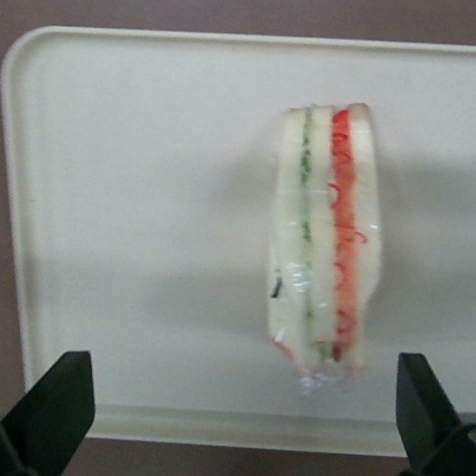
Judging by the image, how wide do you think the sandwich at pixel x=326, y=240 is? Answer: About 5.9 cm across.
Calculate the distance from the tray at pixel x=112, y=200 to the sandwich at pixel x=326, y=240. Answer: About 14.3 cm.
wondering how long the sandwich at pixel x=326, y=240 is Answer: Around 14.9 cm, longest side.
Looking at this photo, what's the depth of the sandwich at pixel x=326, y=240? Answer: Approximately 25.4 cm.
